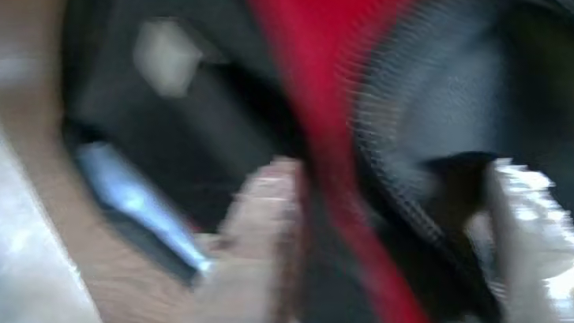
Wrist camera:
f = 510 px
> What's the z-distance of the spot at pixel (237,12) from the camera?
Approximately 214 millimeters.
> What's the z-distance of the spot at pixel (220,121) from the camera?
Approximately 230 millimeters.
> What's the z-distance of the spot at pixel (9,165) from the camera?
Approximately 664 millimeters.
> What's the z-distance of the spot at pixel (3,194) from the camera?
Approximately 698 millimeters.
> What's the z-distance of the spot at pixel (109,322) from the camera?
Approximately 677 millimeters.
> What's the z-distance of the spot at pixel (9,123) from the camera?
Approximately 631 millimeters.
